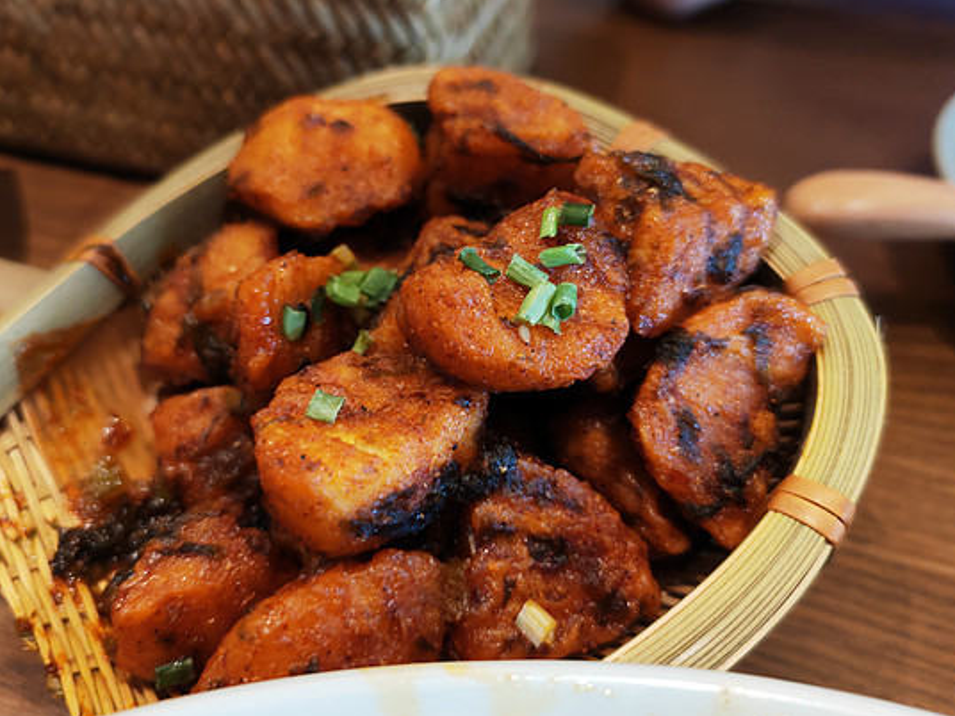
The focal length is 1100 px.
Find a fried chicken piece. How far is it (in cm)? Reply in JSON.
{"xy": [724, 405], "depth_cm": 22.7}
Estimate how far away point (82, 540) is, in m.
0.23
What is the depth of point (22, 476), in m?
0.24
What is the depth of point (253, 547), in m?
0.23
